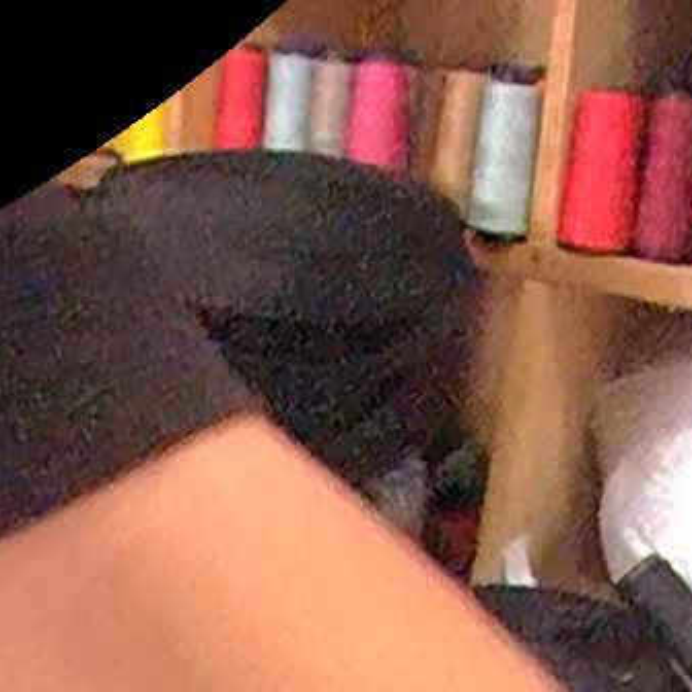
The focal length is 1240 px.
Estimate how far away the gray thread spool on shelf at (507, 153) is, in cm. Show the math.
Edges: (514, 67), (494, 239)
Actual size ≈ 12.0 cm
Size in pixels = √((514 − 494)² + (239 − 67)²) = 173 px
Distance = focal length × actual size / size in pixels = 1240 × 12.0 / 173 = 86.0 cm
